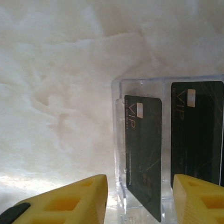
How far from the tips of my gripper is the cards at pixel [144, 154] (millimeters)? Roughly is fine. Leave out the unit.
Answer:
43
